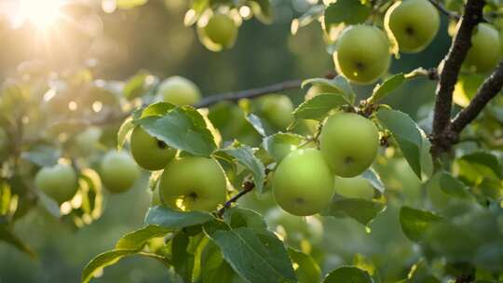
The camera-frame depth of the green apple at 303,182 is 89.5 cm.
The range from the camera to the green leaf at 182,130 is 89.2 cm.
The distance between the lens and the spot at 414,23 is 102.7 cm.
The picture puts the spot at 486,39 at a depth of 109.7 cm.
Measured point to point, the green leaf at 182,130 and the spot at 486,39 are 37.3 cm apart.
